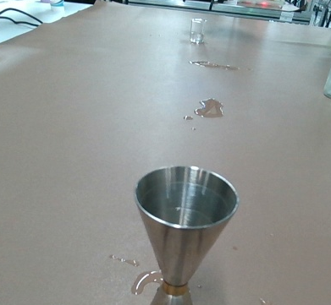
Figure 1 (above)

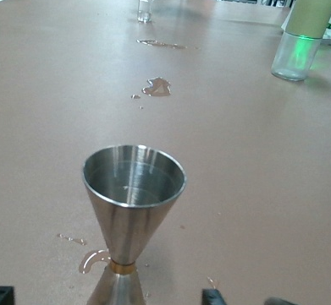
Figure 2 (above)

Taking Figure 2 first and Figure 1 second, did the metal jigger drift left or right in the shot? right
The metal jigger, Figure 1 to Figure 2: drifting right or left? left
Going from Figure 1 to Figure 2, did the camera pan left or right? right
